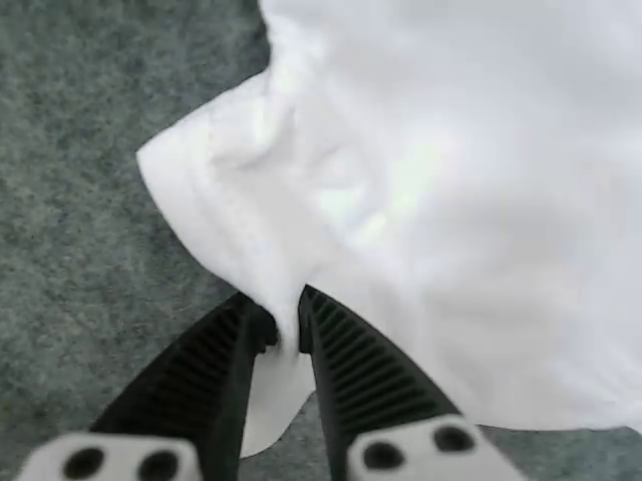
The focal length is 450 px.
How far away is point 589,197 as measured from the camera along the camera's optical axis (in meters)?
0.142

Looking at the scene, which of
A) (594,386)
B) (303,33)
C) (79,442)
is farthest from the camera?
(594,386)

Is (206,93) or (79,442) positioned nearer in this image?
(79,442)

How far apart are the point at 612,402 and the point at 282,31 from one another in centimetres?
16.7

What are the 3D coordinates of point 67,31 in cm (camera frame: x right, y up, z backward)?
(-6.4, 5.3, -11.8)

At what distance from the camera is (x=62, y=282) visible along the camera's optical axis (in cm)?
14.9

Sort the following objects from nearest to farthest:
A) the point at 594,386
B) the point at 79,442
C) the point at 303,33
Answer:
the point at 79,442
the point at 303,33
the point at 594,386

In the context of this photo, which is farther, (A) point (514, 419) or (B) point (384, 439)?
(A) point (514, 419)

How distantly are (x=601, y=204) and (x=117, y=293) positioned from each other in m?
0.159

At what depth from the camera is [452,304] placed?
150mm

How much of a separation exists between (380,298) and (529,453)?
0.127 m

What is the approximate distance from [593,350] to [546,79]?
93 millimetres

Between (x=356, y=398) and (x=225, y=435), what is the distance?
0.026 m

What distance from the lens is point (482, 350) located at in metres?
0.157

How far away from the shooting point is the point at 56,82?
4.84 inches

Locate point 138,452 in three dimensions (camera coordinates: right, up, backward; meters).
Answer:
(-0.028, -0.034, -0.072)

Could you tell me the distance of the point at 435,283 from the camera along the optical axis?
0.482 feet

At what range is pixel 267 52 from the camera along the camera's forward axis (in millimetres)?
122

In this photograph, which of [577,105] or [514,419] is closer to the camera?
[577,105]

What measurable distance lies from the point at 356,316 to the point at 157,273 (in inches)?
2.86

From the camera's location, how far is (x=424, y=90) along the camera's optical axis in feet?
0.417

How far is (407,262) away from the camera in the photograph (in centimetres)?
14.3

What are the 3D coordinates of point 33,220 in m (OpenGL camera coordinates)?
(-0.086, 0.004, -0.139)
